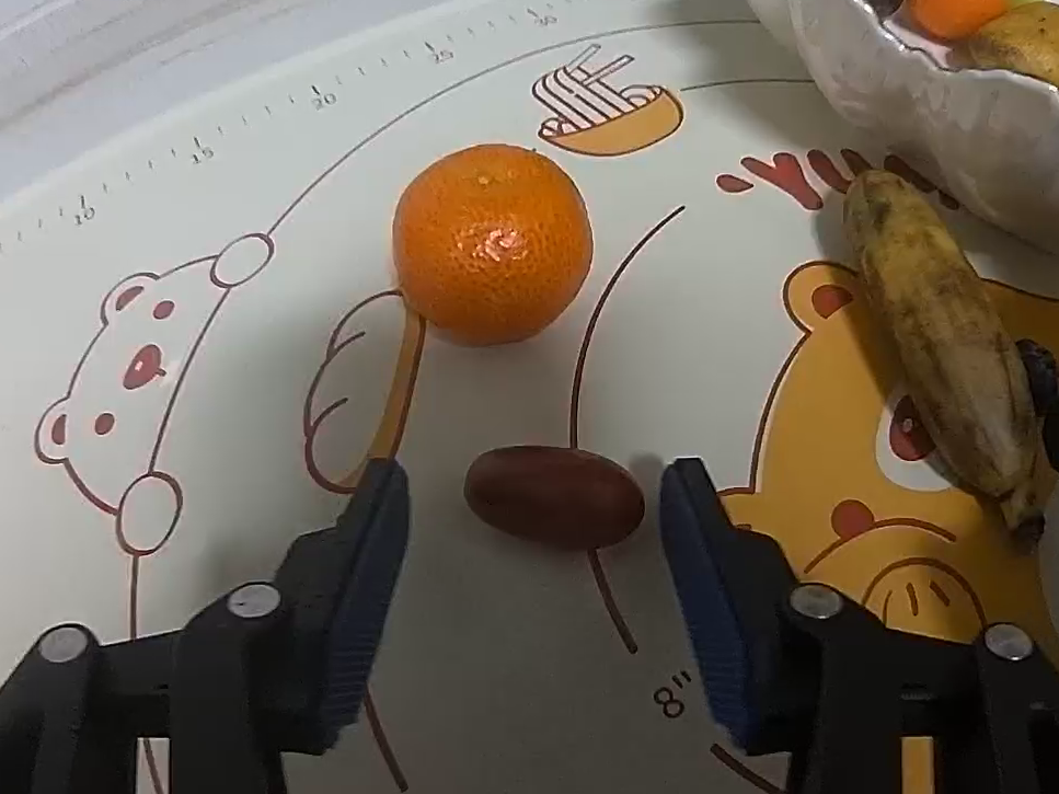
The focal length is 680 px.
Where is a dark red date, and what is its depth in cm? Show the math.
Position in the image: (553, 498)
Opposite edges: (466, 473), (641, 522)
Apparent size = sqrt((641 - 466)^2 + (522 - 473)^2) = 182 px
Physical size: about 3.4 cm
Distance from the camera = focal length * physical size / apparent size = 680 * 3.4 / 182 = 12.7 cm
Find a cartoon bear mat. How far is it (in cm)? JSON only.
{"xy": [104, 545], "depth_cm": 12.4}
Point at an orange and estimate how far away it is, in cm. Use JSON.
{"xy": [493, 244], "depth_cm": 13.8}
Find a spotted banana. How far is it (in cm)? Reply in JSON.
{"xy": [947, 332], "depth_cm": 12.7}
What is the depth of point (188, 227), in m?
0.191
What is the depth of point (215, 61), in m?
0.261
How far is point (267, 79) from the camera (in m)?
0.246
